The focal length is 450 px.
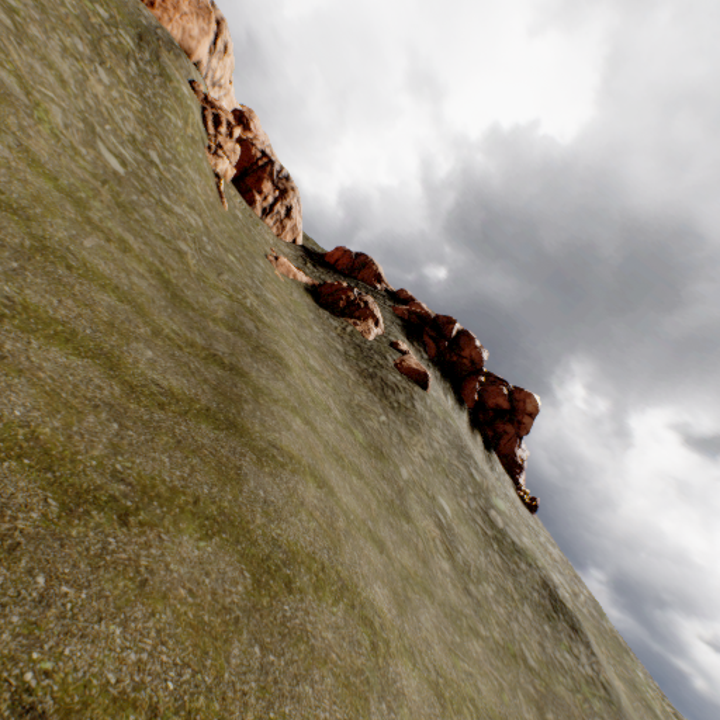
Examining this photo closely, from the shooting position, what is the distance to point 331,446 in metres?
15.1

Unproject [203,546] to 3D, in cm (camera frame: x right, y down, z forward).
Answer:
(-243, 290, 687)

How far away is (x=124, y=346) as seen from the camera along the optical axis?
32.2 feet

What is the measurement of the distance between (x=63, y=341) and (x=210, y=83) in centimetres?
6619

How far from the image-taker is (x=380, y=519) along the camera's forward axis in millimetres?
14493

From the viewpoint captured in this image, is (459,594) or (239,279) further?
(239,279)

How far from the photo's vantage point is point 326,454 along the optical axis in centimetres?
1389

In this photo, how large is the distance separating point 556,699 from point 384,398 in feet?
50.6

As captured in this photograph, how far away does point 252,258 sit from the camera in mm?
27150

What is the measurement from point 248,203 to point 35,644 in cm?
3926

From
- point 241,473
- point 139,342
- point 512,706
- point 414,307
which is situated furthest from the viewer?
point 414,307

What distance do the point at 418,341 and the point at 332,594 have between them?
3130cm

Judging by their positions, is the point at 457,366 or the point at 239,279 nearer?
the point at 239,279

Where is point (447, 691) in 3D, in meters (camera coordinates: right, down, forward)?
(2.13, 8.03, 10.63)

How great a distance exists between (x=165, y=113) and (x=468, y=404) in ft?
102

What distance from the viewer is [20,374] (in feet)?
23.1

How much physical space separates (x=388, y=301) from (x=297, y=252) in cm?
988

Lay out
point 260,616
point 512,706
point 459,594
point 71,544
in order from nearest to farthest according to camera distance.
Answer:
point 71,544, point 260,616, point 512,706, point 459,594

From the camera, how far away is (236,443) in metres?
9.84

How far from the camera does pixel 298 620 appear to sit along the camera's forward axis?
284 inches

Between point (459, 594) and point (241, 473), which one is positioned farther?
point (459, 594)

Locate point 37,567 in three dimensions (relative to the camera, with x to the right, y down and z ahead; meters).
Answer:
(-3.63, 2.34, 4.98)

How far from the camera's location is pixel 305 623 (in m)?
7.31
